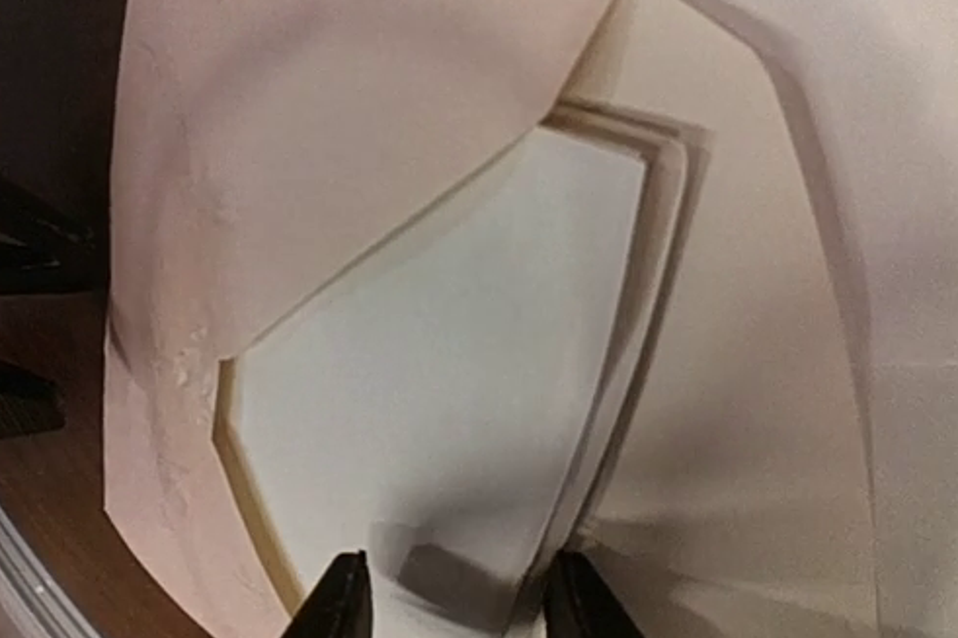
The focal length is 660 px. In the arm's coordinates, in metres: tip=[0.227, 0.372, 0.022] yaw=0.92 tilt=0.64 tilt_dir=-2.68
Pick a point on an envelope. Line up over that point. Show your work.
Envelope: pixel (324, 80)
Spot straight below the gripper: (467, 580)
Error right in the image ≈ -0.023 m
Error up in the image ≈ 0.077 m
Image right, in the arm's axes = (cos(yaw), sin(yaw)) = (cos(0.92), sin(0.92)) = (0.606, 0.796)
Image up, in the arm's axes = (-sin(yaw), cos(yaw)) = (-0.796, 0.606)
Move = error right × image right + error up × image up = -0.023 × (0.606, 0.796) + 0.077 × (-0.796, 0.606) = (-0.075, 0.028) m
New position = tip + move = (0.227, 0.372) + (-0.075, 0.028) = (0.152, 0.400) m
Distance to move = √((-0.075)² + 0.028²) = 0.080 m
Lined up before moving (within 0.02 m)? 0.080 ≥ 0.02, so no
